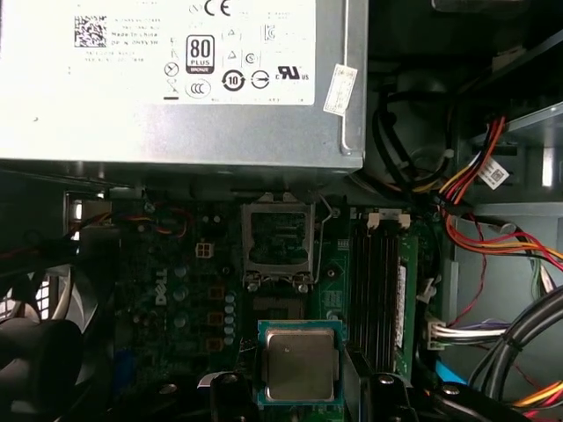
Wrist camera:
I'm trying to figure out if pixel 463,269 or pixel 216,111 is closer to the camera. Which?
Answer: Pixel 216,111.
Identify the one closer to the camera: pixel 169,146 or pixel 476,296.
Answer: Pixel 169,146.
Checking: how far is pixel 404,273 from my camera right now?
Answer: 22.8 centimetres.
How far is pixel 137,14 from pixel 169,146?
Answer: 4.2 centimetres.
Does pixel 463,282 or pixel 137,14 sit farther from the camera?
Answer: Pixel 463,282.
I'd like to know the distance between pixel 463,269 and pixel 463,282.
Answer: 1.0 centimetres.
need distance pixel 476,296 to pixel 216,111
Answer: 24.4 centimetres.
